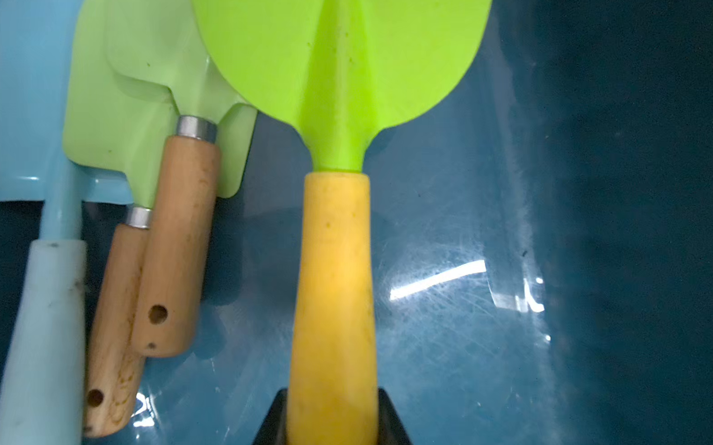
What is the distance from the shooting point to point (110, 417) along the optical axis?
0.119m

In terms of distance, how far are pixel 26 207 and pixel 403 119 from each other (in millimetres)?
156

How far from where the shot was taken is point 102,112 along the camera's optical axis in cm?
11.0

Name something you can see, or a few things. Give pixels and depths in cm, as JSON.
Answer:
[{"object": "lime-green plastic shovel", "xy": [338, 63], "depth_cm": 7.2}, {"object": "yellow handle", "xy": [333, 274], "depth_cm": 7.1}]

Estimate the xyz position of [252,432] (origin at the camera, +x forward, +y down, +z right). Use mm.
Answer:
(161, 104, -55)

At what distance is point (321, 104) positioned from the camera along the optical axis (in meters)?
0.074

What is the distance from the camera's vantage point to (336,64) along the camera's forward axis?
0.235 ft

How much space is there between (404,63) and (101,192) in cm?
13.2

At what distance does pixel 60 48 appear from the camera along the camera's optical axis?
10.3cm

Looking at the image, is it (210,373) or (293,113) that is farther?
(210,373)

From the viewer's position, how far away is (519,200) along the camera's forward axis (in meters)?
0.135

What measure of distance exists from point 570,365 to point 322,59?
16.0 cm

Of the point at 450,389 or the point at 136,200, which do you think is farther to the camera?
the point at 450,389

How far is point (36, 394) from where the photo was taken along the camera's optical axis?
10.0cm

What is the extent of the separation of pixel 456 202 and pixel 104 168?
15.0cm

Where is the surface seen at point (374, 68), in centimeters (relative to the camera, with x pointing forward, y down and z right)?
(7.6, -3.7, 0.4)

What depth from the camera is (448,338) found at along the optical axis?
0.149 meters

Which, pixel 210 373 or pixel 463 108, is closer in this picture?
pixel 463 108
